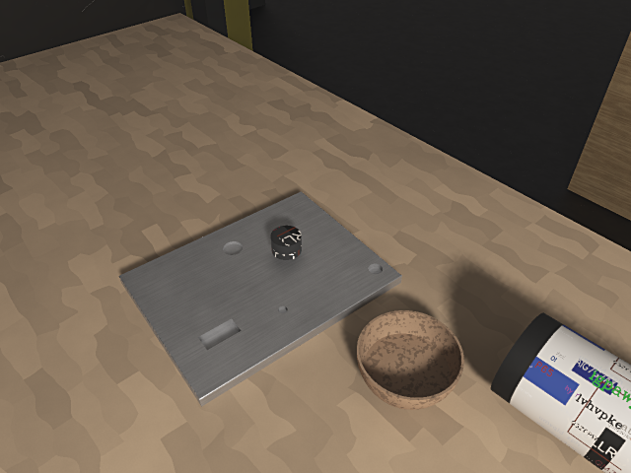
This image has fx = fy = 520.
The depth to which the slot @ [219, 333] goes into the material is 0.6 cm.
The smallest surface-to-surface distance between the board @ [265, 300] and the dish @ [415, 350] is 3.0 cm.
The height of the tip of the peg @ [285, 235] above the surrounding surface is 1.7 cm.
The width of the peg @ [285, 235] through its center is 2.8 cm.
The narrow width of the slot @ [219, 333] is 1.5 cm.
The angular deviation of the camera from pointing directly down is 47°.
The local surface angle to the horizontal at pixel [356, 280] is 0°.
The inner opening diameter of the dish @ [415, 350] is 7.4 cm.
